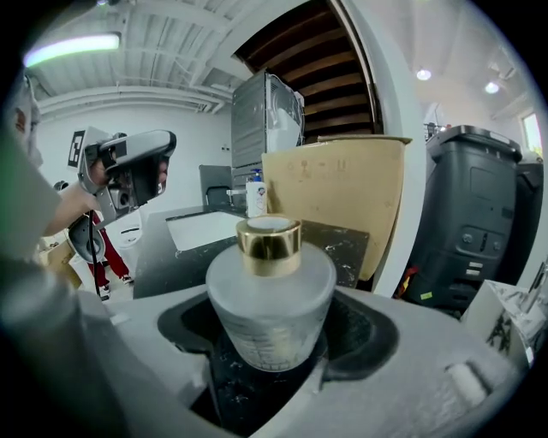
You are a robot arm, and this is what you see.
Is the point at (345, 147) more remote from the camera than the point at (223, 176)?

no

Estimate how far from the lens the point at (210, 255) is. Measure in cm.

Its depth is about 23 cm.

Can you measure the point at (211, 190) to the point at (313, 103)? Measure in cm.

About 223 cm.

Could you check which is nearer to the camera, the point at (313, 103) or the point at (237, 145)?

I'd say the point at (237, 145).

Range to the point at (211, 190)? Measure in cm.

Close to 221 cm.

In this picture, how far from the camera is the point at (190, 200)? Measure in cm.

Approximately 212 cm.

